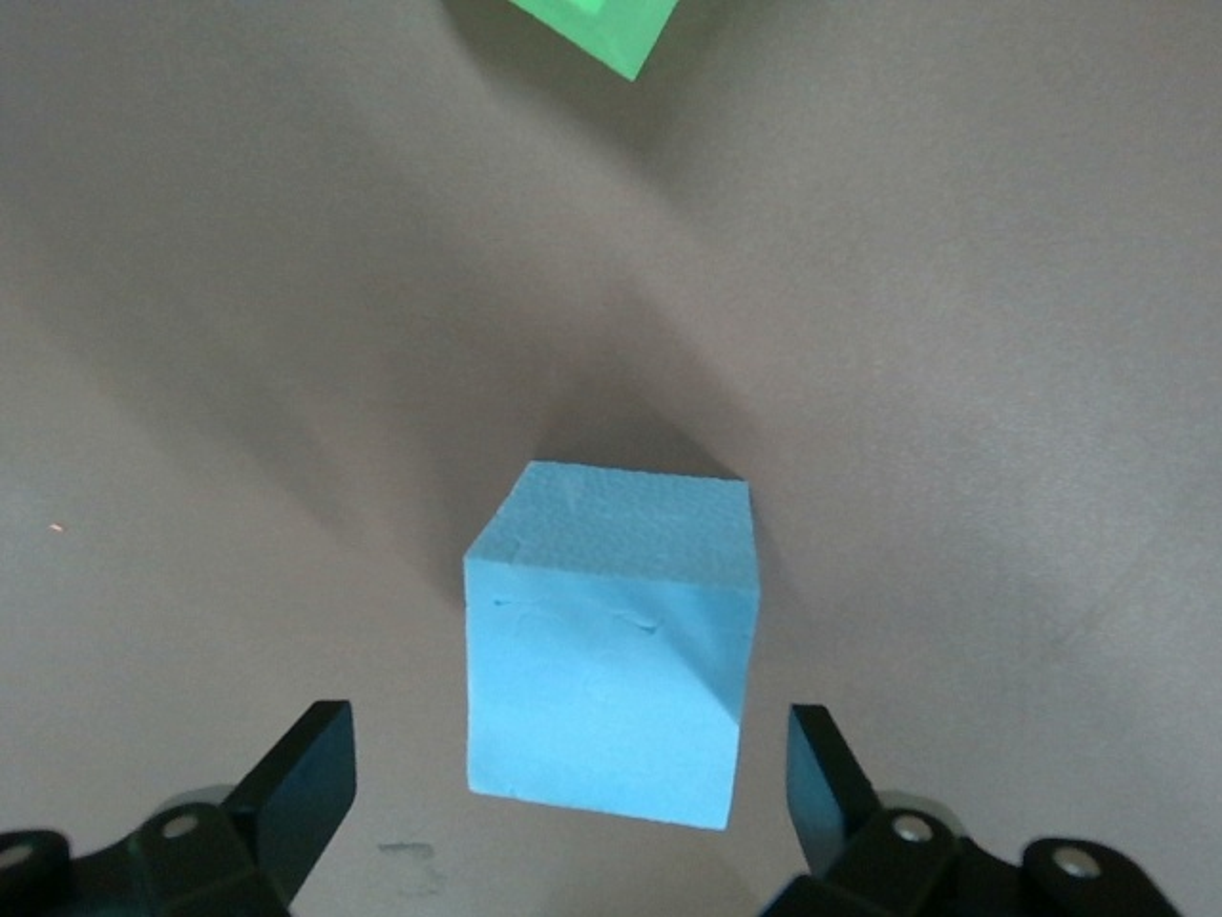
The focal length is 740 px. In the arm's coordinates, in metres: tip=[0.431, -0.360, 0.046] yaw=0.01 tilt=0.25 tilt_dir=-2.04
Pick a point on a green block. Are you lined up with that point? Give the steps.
Green block: pixel (613, 29)
Going straight down, the gripper lands at: (570, 746)
Offset right in the image ≈ 0.012 m
Offset up in the image ≈ 0.142 m
Image right, in the arm's axes = (cos(yaw), sin(yaw)) = (cos(0.01), sin(0.01)) = (1.000, 0.010)
Image up, in the arm's axes = (-sin(yaw), cos(yaw)) = (-0.010, 1.000)
Move = offset right × image right + offset up × image up = 0.012 × (1.000, 0.010) + 0.142 × (-0.010, 1.000) = (0.011, 0.142) m
New position = tip + move = (0.431, -0.360) + (0.011, 0.142) = (0.442, -0.218) m
Distance to move = √(0.011² + 0.142²) = 0.142 m
Lined up (within 0.02 m)? 0.142 ≥ 0.02, so no
